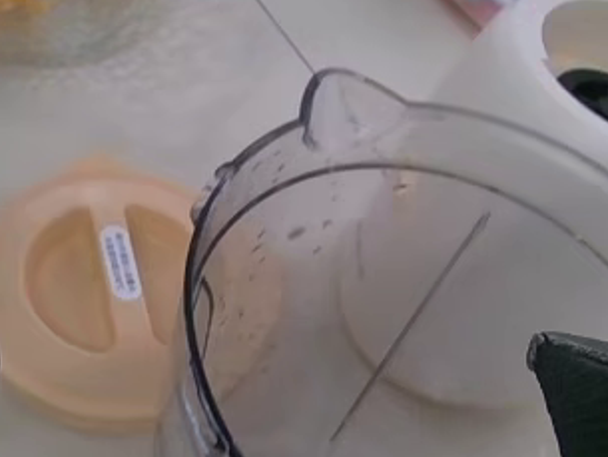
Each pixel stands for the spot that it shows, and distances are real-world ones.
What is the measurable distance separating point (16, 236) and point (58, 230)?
1.8 centimetres

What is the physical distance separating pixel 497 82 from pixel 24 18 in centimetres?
23.3

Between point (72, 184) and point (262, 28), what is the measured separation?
183mm

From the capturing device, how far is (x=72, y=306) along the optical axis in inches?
12.43

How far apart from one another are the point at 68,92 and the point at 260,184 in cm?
26.1

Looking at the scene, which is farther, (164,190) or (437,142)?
(164,190)

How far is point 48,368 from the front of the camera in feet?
0.96

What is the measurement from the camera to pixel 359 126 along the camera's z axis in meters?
0.20

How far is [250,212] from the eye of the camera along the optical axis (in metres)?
0.18

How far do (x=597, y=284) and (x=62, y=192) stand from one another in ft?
0.73

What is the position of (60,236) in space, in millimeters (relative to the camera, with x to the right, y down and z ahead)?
(-105, 3, 332)

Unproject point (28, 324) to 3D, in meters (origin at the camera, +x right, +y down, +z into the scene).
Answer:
(-0.110, 0.038, 0.302)

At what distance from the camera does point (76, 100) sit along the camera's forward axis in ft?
1.33

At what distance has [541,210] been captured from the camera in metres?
0.21

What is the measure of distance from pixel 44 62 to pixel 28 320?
16.9cm

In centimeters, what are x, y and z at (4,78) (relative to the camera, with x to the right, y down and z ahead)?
(-15.5, -7.8, 40.1)

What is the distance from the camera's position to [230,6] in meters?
0.48

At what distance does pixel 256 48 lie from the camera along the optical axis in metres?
0.47

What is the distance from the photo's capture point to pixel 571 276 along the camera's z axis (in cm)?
21.8
